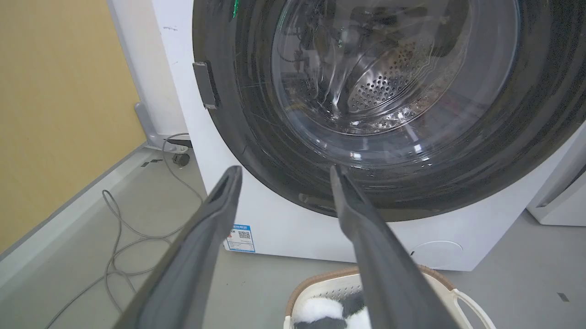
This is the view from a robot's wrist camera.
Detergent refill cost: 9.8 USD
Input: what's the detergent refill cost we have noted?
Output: The detergent refill cost is 9.8 USD.
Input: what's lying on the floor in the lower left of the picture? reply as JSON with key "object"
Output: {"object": "grey cable"}
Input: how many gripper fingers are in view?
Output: There are two gripper fingers in view.
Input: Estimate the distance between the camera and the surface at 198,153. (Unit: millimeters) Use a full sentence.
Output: The camera is separated from the surface at 198,153 by 408mm.
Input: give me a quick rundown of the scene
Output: A white front-loading washer with a dark-rimmed round door fills most of the view, and the drum looks empty. A light-coloured basket with white and dark soft items sits on the grey floor in front of it. There's a yellow panel and a loose cable on the left, and the gripper's fingers reach in from the bottom.
